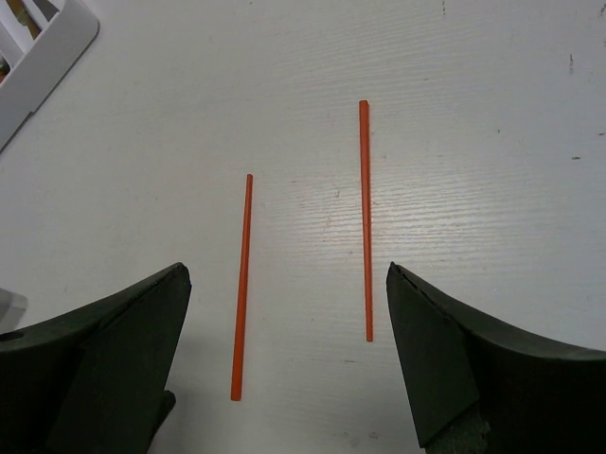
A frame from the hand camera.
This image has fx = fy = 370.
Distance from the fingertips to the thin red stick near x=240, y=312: 6.7 inches.
